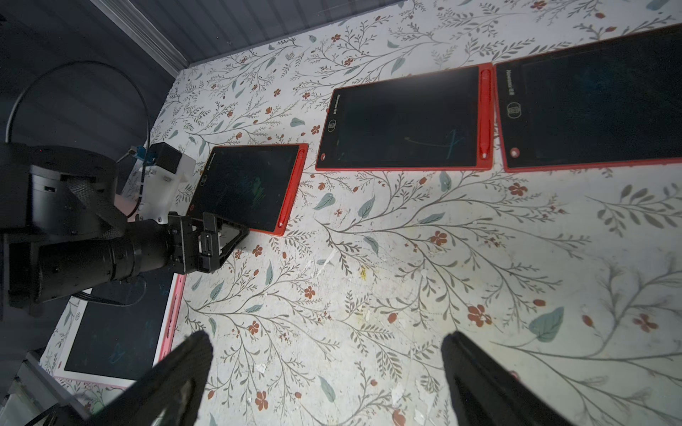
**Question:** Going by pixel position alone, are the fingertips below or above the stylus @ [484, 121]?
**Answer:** Below

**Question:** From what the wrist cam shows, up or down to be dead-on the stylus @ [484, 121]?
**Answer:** Up

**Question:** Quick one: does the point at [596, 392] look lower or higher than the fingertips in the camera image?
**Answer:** Lower

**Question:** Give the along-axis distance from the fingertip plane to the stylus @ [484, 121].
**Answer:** 9.0 inches

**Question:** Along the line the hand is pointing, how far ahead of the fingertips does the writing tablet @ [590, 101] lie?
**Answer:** 7.9 inches

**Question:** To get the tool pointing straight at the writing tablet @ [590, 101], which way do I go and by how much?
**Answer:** Right 10.3 inches; up 2.8 inches

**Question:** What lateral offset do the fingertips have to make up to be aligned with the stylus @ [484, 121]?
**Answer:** Right 6.9 inches

